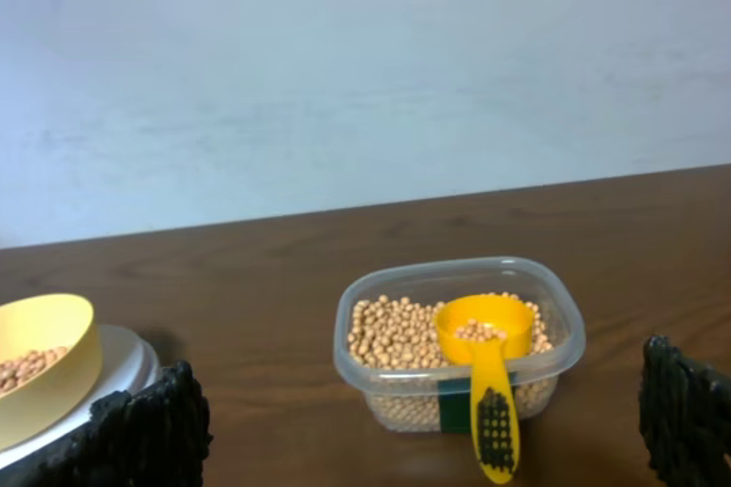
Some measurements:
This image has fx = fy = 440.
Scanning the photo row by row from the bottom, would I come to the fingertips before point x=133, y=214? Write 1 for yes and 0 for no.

1

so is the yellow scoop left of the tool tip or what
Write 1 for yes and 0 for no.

0

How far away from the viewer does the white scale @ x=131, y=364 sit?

approx. 33.1cm

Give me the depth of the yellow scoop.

approx. 32.0cm

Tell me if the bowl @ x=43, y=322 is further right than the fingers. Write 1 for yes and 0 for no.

0

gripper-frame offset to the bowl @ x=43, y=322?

left by 28.2cm, down by 12.4cm, forward by 20.4cm

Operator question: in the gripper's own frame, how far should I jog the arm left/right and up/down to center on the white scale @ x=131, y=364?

left by 21.2cm, down by 15.2cm

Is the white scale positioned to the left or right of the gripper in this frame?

left

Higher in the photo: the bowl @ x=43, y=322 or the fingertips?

the bowl @ x=43, y=322

